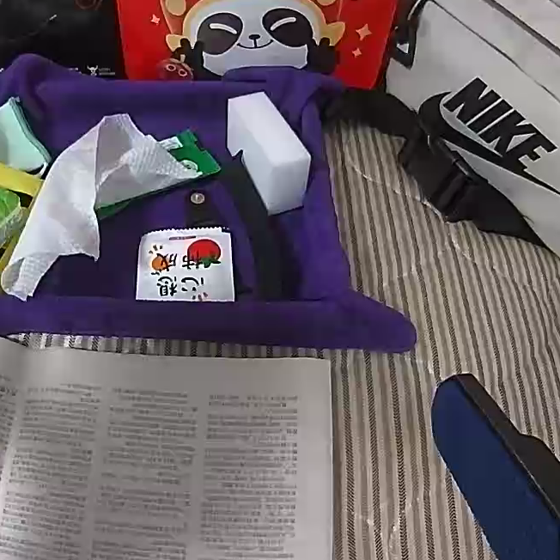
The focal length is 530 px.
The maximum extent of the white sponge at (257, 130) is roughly 9 cm.
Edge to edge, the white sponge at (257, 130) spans 4 cm.
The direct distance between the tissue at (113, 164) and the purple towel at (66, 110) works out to 11 cm.
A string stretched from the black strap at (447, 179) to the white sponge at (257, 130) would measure 15 cm.
